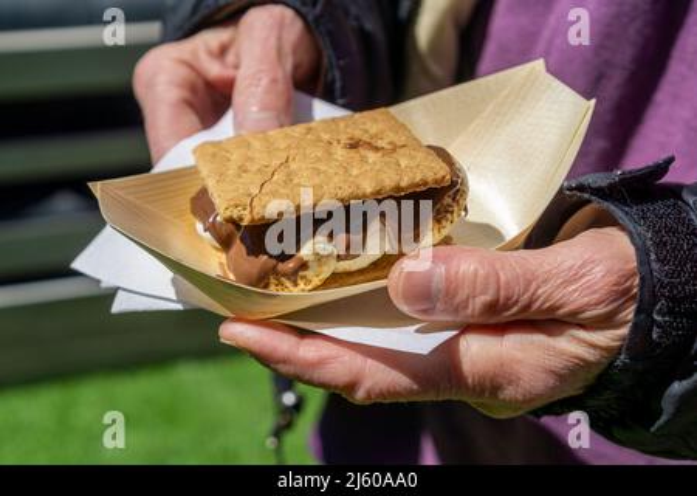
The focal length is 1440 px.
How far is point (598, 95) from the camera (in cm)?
40.8
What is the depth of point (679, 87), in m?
0.394
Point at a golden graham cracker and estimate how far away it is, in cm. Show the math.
Pixel: (318, 165)
Edges: (203, 177), (436, 155)
Apparent size = √((436 − 203)² + (177 − 155)²) = 234 px
Physical size ≈ 6.5 cm
Depth = focal length × physical size ÷ apparent size = 1440 × 6.5 ÷ 234 = 40.0 cm
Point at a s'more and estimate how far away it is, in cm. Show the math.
Pixel: (324, 202)
Edges: (194, 214), (466, 186)
Apparent size = √((466 − 194)² + (214 − 186)²) = 273 px
Physical size ≈ 7.5 cm
Depth = focal length × physical size ÷ apparent size = 1440 × 7.5 ÷ 273 = 39.6 cm
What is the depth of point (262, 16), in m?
0.449
